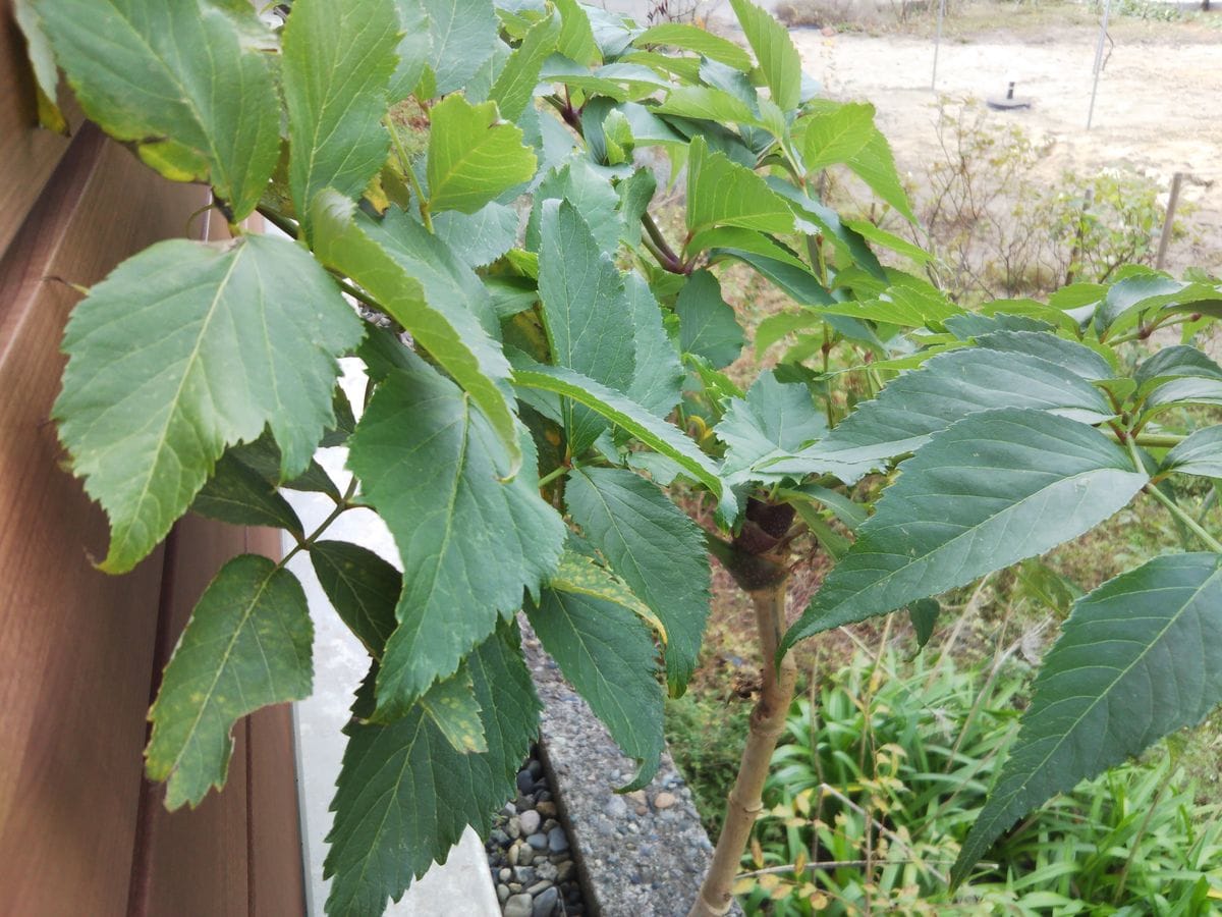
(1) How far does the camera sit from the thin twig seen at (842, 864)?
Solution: About 1.311 metres
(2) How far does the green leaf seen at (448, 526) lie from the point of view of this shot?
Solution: About 0.576 metres
